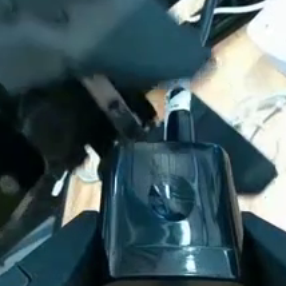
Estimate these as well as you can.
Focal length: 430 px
Need the farther of pixel (3, 257) and the black charger block at pixel (170, 205) from the camera.
=> pixel (3, 257)
Need the farther of the usb plug at pixel (179, 116) and pixel (253, 111) from the camera.
=> pixel (253, 111)
Need the farther of pixel (23, 278) and pixel (51, 52) from the camera.
=> pixel (51, 52)
Need the farther of pixel (88, 118) and pixel (149, 171) from the camera.
=> pixel (88, 118)
Work out how far pixel (23, 278) is from the usb plug at pixel (179, 116). No need to be exact.
=> 6 cm
camera to pixel (42, 31) distance pls
No need to be exact.
=> 13 cm
Please give distance of the black charger block at pixel (170, 205) from pixel (51, 52). No need to be exact.
=> 7 cm
Based on this photo, what's the distance between pixel (149, 171) and pixel (88, 118)? No need to be exact.
=> 10 cm
